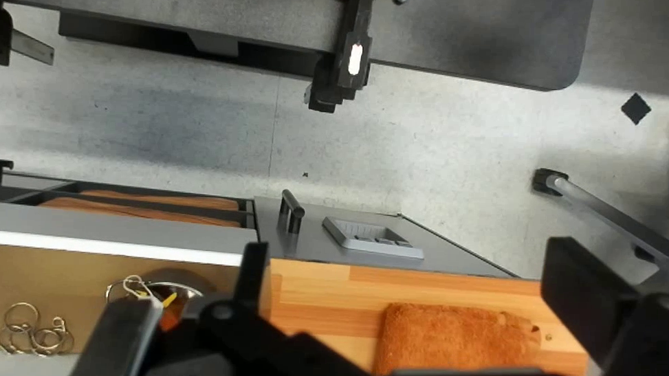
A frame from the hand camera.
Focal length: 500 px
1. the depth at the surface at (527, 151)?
I'd say 45.6 in.
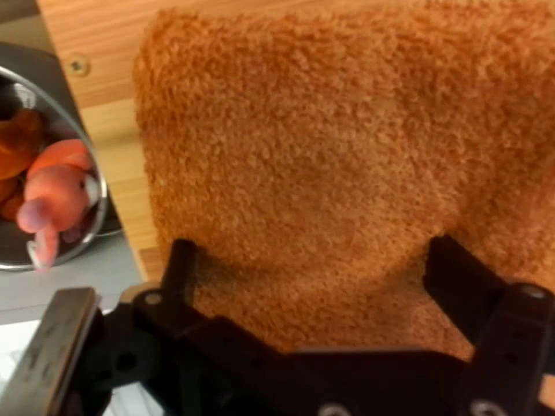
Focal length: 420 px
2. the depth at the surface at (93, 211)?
I'd say 9.0 in.
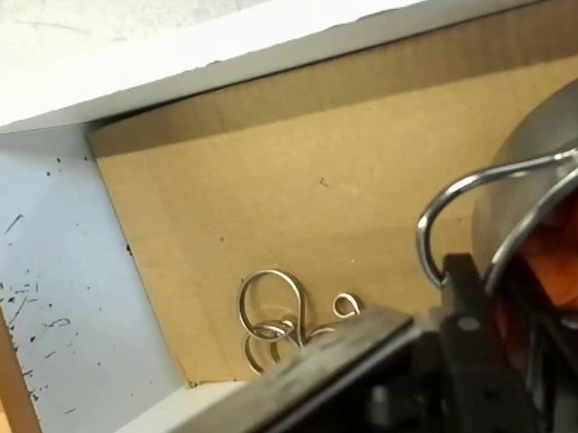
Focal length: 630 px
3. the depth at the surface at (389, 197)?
I'd say 10.3 in.
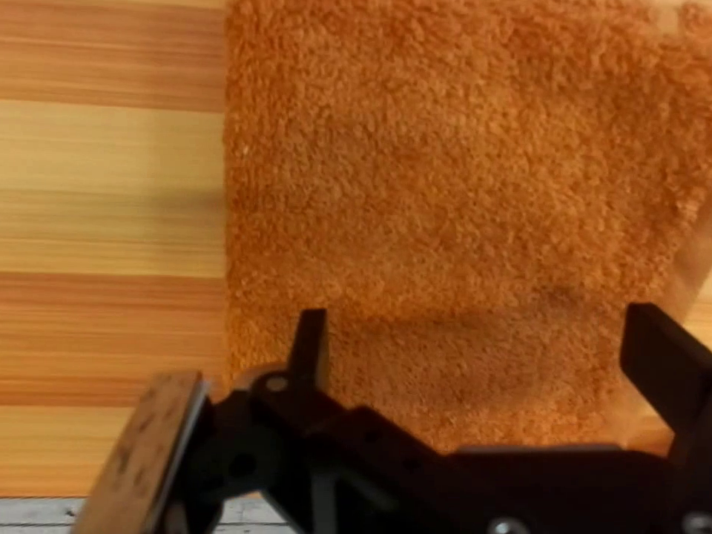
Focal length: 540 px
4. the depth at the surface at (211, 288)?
I'd say 8.0 in.
